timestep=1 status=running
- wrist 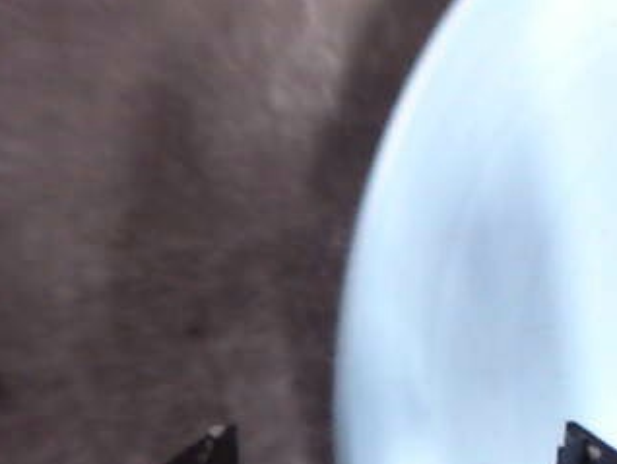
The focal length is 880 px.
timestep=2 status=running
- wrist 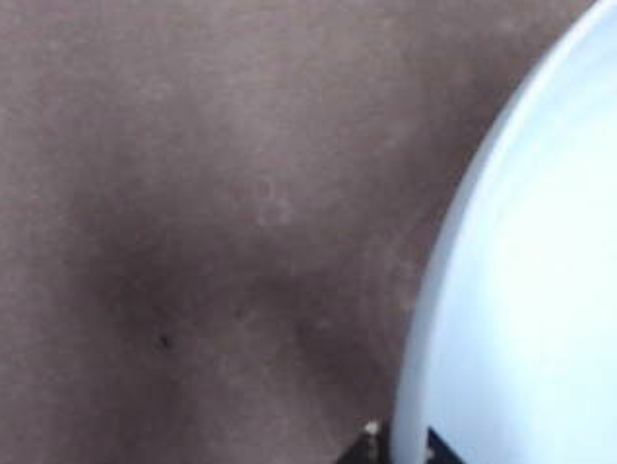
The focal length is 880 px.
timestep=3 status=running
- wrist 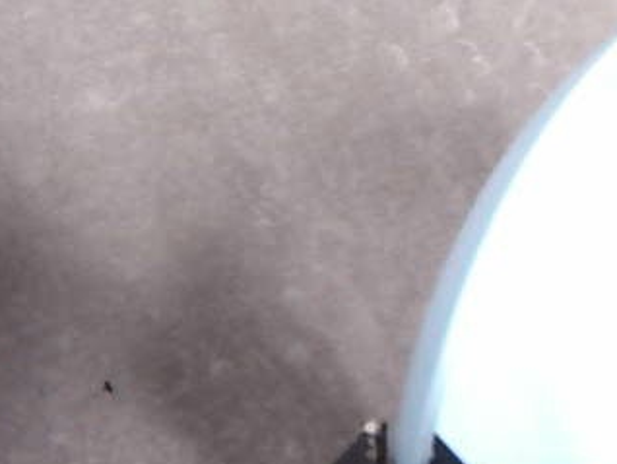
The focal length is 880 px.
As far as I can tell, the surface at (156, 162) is 12.9 inches from the camera.
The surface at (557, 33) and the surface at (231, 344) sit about 9.2 inches from each other.
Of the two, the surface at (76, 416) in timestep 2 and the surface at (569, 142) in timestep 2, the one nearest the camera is the surface at (569, 142) in timestep 2.
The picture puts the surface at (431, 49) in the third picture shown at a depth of 15.6 inches.
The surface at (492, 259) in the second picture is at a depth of 6.1 inches.
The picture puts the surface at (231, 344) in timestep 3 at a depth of 12.0 inches.
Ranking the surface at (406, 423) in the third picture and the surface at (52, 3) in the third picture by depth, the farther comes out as the surface at (52, 3) in the third picture.
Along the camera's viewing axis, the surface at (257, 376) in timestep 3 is 11.9 inches out.
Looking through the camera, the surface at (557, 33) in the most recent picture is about 16.8 inches away.
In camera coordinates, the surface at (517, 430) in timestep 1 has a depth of 5.9 inches.
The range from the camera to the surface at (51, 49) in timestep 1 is 5.6 inches.
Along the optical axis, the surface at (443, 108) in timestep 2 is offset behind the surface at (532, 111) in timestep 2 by 9.2 inches.
